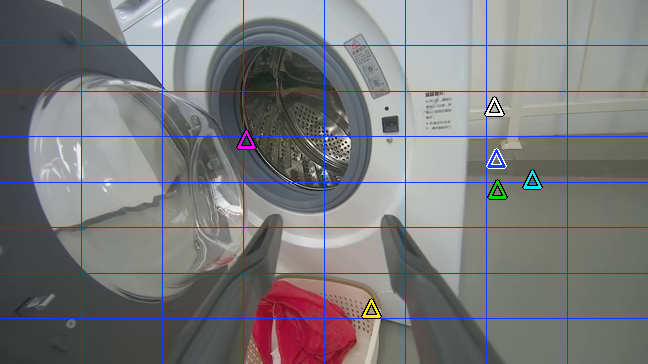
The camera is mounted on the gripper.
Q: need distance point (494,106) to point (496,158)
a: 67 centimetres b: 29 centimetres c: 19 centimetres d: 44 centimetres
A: c
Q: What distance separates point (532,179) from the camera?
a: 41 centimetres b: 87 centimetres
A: b
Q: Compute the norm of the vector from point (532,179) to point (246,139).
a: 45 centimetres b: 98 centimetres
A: b
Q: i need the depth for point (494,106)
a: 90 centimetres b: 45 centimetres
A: a
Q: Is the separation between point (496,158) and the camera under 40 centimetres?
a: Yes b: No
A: b
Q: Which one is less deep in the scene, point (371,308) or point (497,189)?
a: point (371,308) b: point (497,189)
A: a
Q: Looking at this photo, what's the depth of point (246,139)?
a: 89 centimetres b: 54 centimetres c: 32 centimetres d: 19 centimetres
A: b
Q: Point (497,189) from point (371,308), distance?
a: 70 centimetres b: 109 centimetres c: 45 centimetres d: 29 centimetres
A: a
